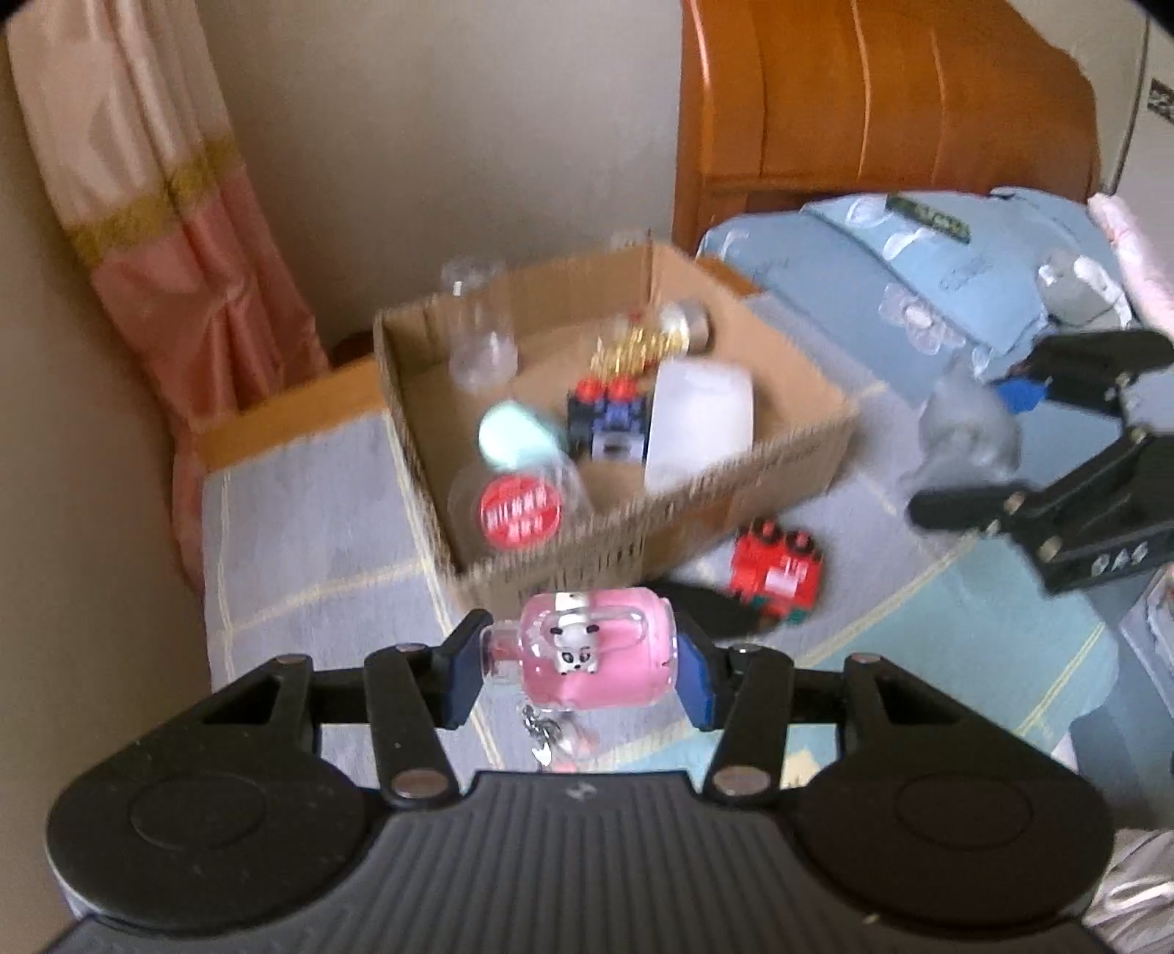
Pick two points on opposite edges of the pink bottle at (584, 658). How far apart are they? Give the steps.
Physical size ~ 3.1 cm
Opposite edges: (579, 592), (588, 710)
Apparent size = sqrt((588 - 579)**2 + (710 - 592)**2) = 118 px
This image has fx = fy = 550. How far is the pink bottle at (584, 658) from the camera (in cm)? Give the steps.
Depth = focal length * physical size / apparent size = 550 * 3.1 / 118 = 14.4 cm
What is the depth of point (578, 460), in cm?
35.2
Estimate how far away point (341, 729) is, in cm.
25.8
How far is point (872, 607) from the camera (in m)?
0.297
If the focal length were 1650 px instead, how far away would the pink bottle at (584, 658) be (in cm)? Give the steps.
Depth = focal length * physical size / apparent size = 1650 * 3.1 / 118 = 43.3 cm
